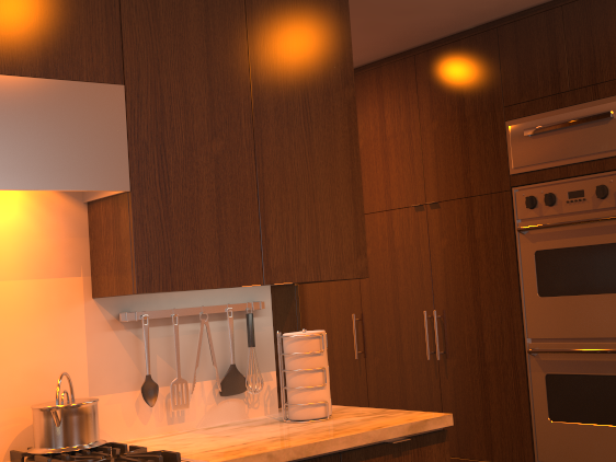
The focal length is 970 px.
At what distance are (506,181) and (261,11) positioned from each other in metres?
1.78

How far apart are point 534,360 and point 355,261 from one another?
4.75ft

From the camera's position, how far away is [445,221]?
4.92m

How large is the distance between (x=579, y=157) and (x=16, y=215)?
240 centimetres

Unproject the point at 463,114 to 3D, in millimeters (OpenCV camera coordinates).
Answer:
(774, -584, 4798)

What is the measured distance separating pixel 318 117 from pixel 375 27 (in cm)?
148

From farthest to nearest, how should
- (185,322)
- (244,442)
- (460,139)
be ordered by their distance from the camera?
1. (460,139)
2. (185,322)
3. (244,442)

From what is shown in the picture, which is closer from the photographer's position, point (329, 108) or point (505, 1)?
point (329, 108)

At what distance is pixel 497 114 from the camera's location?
4612mm

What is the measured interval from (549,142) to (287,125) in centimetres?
156

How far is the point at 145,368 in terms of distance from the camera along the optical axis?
10.6 feet

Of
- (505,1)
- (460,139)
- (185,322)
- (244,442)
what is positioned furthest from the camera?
(460,139)

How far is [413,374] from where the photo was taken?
5.14 meters

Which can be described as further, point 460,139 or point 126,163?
point 460,139

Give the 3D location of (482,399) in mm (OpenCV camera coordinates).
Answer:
(858, 827, 4731)

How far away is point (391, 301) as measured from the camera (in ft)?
17.3

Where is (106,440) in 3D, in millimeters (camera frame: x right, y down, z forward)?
(-626, 658, 3146)

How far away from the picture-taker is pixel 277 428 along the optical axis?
313cm

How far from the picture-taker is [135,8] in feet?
9.83

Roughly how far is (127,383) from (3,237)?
1.99ft

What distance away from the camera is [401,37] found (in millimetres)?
4911

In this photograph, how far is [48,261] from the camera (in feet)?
10.1

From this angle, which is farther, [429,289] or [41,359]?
[429,289]
